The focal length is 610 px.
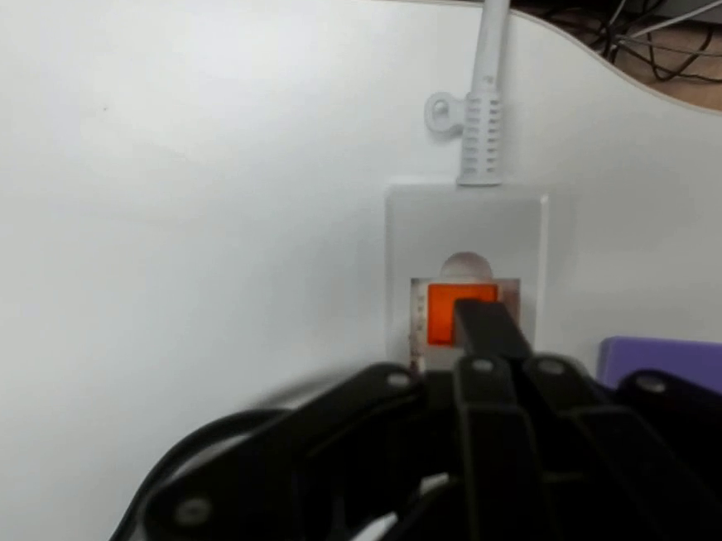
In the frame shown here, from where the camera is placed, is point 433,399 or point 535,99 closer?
point 433,399

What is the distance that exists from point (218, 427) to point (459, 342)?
0.298ft

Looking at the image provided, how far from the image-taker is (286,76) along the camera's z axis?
0.700ft

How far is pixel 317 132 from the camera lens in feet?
0.711

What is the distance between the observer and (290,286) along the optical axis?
0.229 metres

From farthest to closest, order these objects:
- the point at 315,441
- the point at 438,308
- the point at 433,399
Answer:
the point at 438,308
the point at 433,399
the point at 315,441

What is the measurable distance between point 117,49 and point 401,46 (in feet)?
0.326

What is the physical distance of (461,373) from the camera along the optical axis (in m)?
0.125

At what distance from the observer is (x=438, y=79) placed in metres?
0.210

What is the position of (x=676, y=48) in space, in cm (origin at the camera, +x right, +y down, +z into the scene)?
(45.4, -32.1, 86.8)

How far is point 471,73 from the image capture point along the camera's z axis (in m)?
0.208

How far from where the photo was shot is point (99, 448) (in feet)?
0.812

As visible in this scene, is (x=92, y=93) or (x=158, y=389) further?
(x=158, y=389)

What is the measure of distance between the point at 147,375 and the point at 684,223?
0.684ft

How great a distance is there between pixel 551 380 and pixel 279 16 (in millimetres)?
155

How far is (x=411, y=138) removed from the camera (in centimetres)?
21.5

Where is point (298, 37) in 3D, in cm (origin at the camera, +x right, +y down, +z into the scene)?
(-2.1, -8.0, 21.0)
